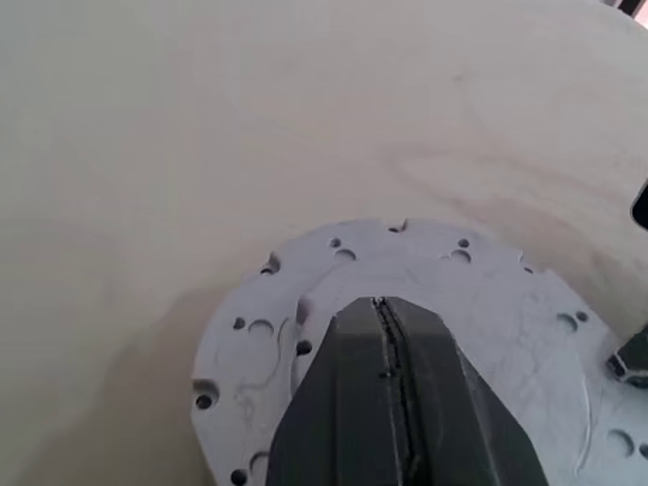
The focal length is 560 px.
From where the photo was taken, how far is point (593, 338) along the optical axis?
116mm

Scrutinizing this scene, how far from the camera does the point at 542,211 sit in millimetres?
230

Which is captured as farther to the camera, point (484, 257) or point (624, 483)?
point (484, 257)

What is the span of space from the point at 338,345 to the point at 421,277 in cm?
5.3

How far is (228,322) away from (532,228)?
0.499ft

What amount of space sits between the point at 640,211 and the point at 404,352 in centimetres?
16.0

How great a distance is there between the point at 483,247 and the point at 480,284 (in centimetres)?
1.3

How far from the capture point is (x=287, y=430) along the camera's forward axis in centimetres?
6.4

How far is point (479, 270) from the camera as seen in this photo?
12.8 centimetres

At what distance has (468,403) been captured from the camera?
2.54 inches

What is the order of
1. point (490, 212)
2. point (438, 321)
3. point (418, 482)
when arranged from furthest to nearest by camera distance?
point (490, 212)
point (438, 321)
point (418, 482)

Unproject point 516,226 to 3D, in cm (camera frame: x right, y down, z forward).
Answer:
(7.5, -0.6, 21.6)

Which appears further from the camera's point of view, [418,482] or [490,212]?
[490,212]

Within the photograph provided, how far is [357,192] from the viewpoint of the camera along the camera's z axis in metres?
0.202

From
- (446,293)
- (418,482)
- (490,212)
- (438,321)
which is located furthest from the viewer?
(490,212)

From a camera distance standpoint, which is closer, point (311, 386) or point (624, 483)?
point (311, 386)

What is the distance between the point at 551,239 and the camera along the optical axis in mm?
217

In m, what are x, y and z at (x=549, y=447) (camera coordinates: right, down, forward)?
(0.041, 0.038, 0.099)

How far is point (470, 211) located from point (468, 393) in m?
0.157

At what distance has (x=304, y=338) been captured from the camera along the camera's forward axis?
103 millimetres

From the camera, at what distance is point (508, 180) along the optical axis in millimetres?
240

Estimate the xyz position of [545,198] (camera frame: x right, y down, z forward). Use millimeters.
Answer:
(95, -19, 238)

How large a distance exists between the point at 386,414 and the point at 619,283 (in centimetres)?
17.9
